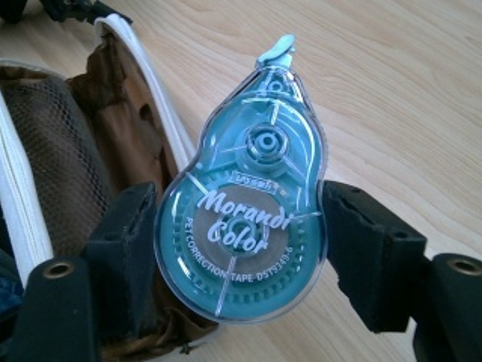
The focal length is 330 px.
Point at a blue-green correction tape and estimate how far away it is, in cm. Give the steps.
Position in the image: (246, 198)
Edge pixels: (175, 180), (323, 177)
Size in the image = sqrt((323 - 175)^2 + (180 - 177)^2) = 148 px
True size ≈ 4.2 cm
Distance from the camera = focal length * true size / size in the image = 330 * 4.2 / 148 = 9.4 cm
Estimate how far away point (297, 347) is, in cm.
21.0
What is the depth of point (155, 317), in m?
0.17
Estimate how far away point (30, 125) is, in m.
0.21
